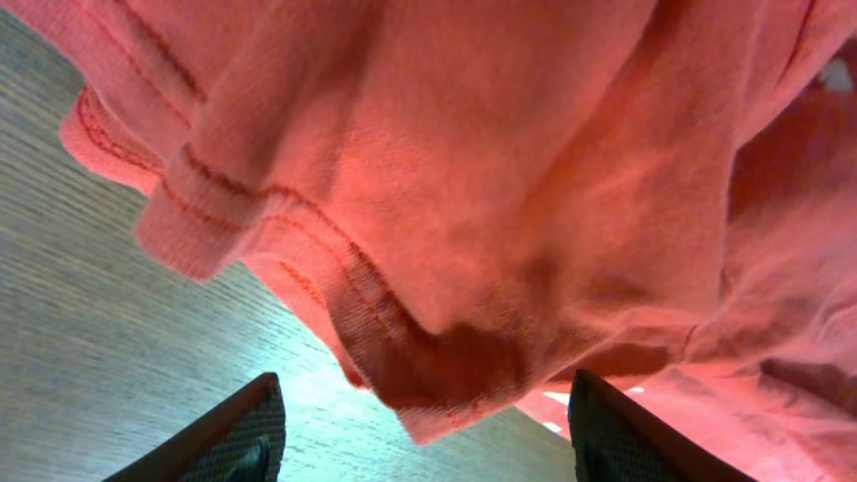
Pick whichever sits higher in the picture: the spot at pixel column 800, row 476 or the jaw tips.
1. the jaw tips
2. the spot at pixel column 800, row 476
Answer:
1
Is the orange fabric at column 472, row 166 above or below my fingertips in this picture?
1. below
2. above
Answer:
2
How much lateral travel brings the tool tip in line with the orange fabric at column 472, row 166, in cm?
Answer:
0.8 centimetres right
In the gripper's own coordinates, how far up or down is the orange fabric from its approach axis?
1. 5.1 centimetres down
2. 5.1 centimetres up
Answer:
2
